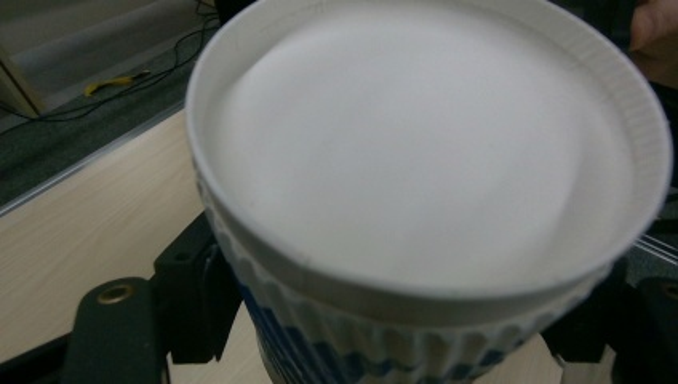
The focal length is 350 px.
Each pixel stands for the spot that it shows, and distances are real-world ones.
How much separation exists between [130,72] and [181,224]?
1.601m

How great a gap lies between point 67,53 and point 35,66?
15.0 centimetres

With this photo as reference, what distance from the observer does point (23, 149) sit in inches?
50.54

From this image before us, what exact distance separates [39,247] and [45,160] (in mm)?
1181

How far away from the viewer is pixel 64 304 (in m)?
0.341

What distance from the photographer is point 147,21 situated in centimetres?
171.3

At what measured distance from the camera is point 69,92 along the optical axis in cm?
150.1

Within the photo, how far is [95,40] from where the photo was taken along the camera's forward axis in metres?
1.549

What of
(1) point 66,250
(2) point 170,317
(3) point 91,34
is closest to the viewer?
(2) point 170,317

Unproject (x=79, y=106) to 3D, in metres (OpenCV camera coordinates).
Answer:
(-1.106, -0.366, 1.462)

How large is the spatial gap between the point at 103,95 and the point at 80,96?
86 mm

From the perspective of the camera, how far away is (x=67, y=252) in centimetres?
37.4

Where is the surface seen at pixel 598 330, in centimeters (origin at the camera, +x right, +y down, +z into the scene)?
(5.4, 2.9, 7.2)

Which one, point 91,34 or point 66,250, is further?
point 91,34

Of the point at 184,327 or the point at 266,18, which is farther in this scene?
the point at 266,18

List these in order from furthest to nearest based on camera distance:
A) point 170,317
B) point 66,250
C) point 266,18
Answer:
point 66,250
point 266,18
point 170,317

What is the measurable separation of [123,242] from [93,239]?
0.111ft

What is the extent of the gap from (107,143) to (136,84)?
0.395 metres

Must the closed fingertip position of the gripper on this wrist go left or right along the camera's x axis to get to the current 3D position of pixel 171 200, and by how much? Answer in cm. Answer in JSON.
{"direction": "left", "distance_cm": 21.7}

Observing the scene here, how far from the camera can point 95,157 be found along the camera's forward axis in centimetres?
129.4

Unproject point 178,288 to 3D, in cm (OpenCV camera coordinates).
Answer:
(-3.2, 1.9, 6.9)

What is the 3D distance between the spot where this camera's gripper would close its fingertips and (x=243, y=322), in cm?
28.4

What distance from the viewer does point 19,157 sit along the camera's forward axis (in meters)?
1.257

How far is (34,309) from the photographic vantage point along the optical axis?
1.101 ft

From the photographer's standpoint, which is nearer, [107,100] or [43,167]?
[43,167]

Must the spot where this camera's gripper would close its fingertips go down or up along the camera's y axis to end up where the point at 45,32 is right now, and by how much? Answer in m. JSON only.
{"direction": "up", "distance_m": 0.626}

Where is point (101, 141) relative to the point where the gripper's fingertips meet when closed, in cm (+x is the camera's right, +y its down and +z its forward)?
(-94.6, -20.8, 124.3)
